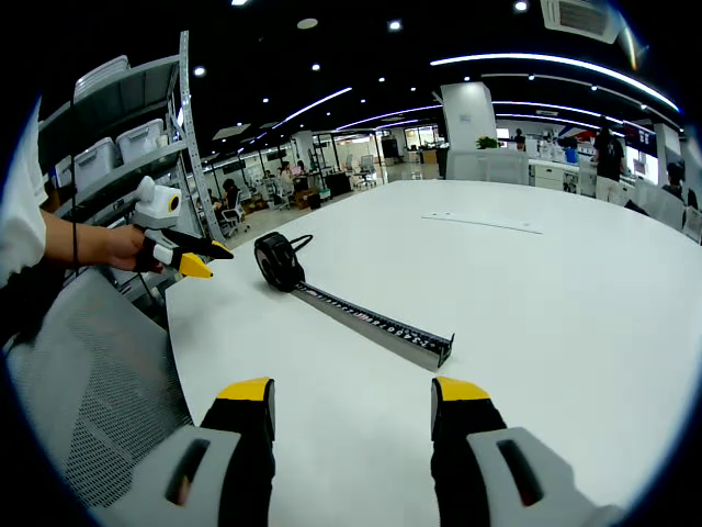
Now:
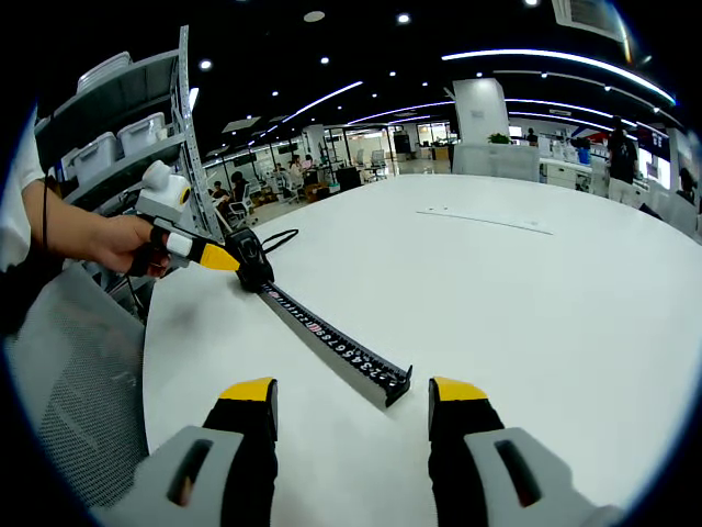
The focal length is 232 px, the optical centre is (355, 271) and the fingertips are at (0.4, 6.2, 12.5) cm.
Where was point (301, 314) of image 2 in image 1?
[344, 308]
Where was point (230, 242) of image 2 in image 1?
[263, 246]
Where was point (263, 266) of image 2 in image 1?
[296, 267]
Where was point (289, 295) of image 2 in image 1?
[326, 292]
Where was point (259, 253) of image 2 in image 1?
[292, 255]
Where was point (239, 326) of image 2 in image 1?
[276, 324]
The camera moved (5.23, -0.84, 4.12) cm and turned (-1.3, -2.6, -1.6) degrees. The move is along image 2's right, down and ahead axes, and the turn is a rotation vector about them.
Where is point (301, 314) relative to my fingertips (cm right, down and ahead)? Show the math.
In image 1: (344, 308)
Lens distortion: small
Corrected for the turn = (344, 308) rotated by (1.3, 2.6, 1.6) degrees = (354, 302)
Shift in x = 354 - 301 = 53 px
Pixels from centre = 354 - 355 = -1 px
Depth = (focal length * move right - pixels from centre * move ahead) / shift = (232 * 5.23 - (-1) * 4.12) / 53 = (1213.36 - (-4.12)) / 53 = 1217.48 / 53 = 23.0 cm
Right of the camera ~ -5.5 cm
Down from the camera ~ 4.3 cm
From the fingertips = (right, down, depth) - fingertips = (-5.5, 4.3, 23.0) - (0.4, 6.2, 12.5) = (-5.9, -1.9, 10.5) cm
Is that point where the fingertips would close? no
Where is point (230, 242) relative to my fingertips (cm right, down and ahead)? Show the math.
In image 1: (263, 246)
Lens distortion: too large to triangulate
Estimated depth ~ 29.4 cm
Right of the camera ~ -17.6 cm
Down from the camera ~ -4.2 cm
From the fingertips = (right, down, depth) - fingertips = (-17.6, -4.2, 29.4) - (0.4, 6.2, 12.5) = (-18.0, -10.4, 16.9) cm
Is that point where the fingertips would close? no
